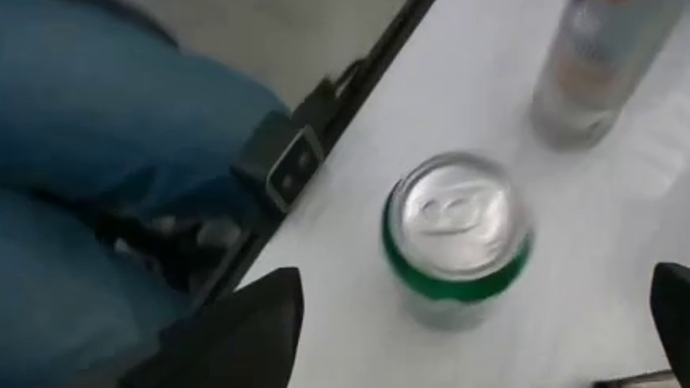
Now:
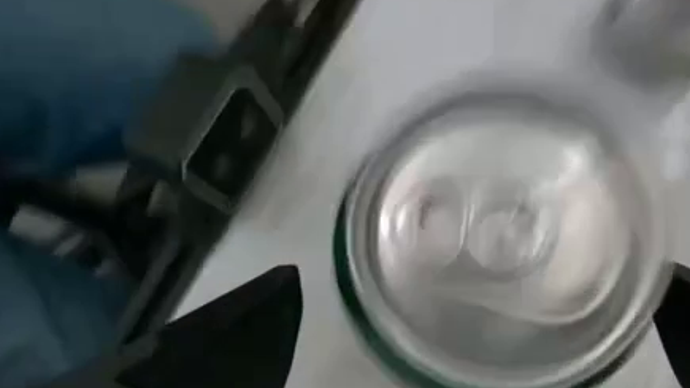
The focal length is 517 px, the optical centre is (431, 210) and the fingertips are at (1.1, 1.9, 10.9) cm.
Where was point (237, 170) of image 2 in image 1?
[294, 185]
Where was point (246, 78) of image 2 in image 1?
[305, 130]
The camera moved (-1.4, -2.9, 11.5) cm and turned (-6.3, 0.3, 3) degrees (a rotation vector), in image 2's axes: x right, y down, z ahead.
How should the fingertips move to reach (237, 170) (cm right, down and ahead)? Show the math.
Match in image 1: (294, 185)
Lens distortion: small
With the camera's turn undone = (294, 185) rotated by (6.3, -0.3, -3) degrees = (287, 135)
Parallax in x = 287 − 237 = 50 px
Pixels from centre = 287 − 431 = -144 px
Depth = (focal length × move right − pixels from centre × move ahead) / parallax = (517 × (-1.4) − (-144) × 11.5) / 50 = (-723.8 − (-1656)) / 50 = 932.2 / 50 = 18.6 cm
Right of the camera = (x − centre x) × depth / focal length = (237 − 431) × 18.6 / 517 = -7.0 cm
Down from the camera = (y − centre y) × depth / focal length = (170 − 210) × 18.6 / 517 = -1.4 cm
Offset = (right, down, depth) − fingertips = (-7.0, -1.4, 18.6) − (1.1, 1.9, 10.9) = (-8.1, -3.3, 7.7) cm
Between the fingers? no
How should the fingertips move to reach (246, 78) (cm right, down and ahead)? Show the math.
Match in image 1: (305, 130)
Lens distortion: small
With the camera's turn undone = (305, 130) rotated by (6.3, -0.3, -3) degrees = (294, 77)
Parallax in x = 294 − 246 = 48 px
Pixels from centre = 294 − 431 = -137 px
Depth = (focal length × move right − pixels from centre × move ahead) / parallax = (517 × (-1.4) − (-137) × 11.5) / 48 = (-723.8 − (-1575.5)) / 48 = 851.7 / 48 = 17.7 cm
Right of the camera = (x − centre x) × depth / focal length = (246 − 431) × 17.7 / 517 = -6.3 cm
Down from the camera = (y − centre y) × depth / focal length = (78 − 210) × 17.7 / 517 = -4.5 cm
Offset = (right, down, depth) − fingertips = (-6.3, -4.5, 17.7) − (1.1, 1.9, 10.9) = (-7.4, -6.4, 6.8) cm
Between the fingers? no
